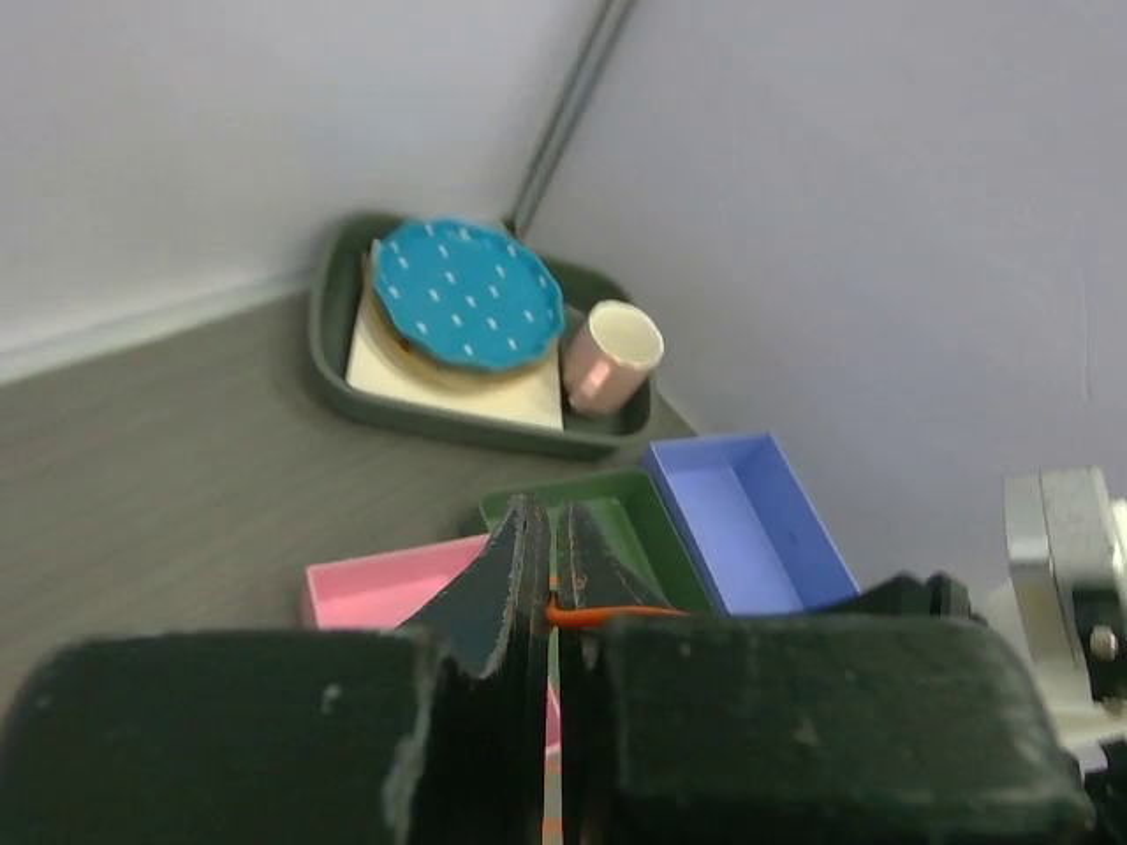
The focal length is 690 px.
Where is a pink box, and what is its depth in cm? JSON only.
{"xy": [377, 590], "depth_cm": 55.6}
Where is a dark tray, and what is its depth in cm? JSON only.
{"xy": [585, 439], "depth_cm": 66.4}
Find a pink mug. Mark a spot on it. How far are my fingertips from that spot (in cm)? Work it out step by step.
Where the fingertips would meet: at (549, 511), depth: about 14.9 cm
Pink mug: at (617, 351), depth: about 71.2 cm
Ahead = object depth - fingertip depth = 71.2 - 14.9 = 56.3 cm
Right of the fingertips: about 5.7 cm
Down from the fingertips: about -9.5 cm
Total distance = sqrt(ahead^2 + right^2 + down^2) = sqrt(56.3^2 + 5.7^2 + (-9.5)^2) = 57.4 cm
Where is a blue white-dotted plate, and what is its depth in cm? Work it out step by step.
Pixel: (464, 291)
Edges: (374, 281), (562, 308)
Size in the image = sqrt((562 - 374)^2 + (308 - 281)^2) = 190 px
True size: about 19.4 cm
Depth = focal length * true size / size in the image = 690 * 19.4 / 190 = 70.5 cm
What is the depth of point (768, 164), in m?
0.69
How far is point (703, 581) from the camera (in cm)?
62.5
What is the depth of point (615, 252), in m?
0.86
